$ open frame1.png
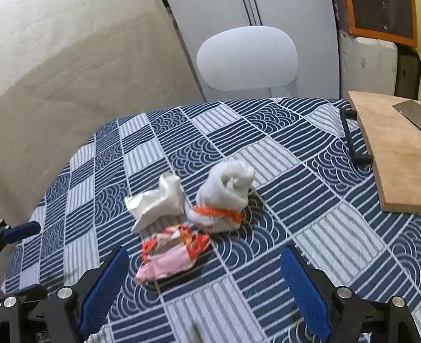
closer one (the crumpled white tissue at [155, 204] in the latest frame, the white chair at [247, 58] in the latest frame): The crumpled white tissue
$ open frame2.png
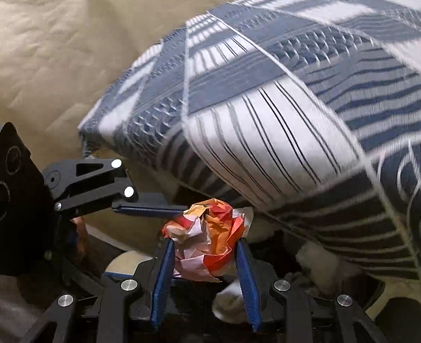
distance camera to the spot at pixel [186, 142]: 0.155 m
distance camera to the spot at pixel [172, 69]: 0.258 m
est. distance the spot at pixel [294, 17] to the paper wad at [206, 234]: 0.250 m
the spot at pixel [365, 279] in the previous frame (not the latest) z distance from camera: 0.145 m
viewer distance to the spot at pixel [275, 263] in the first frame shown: 0.189 m
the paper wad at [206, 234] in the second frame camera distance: 0.115 m
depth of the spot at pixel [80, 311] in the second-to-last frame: 0.058 m
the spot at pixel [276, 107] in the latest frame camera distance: 0.115 m
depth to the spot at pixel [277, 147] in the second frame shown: 0.109 m
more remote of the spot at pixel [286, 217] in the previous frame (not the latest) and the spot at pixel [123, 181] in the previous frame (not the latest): The spot at pixel [123, 181] in the previous frame (not the latest)
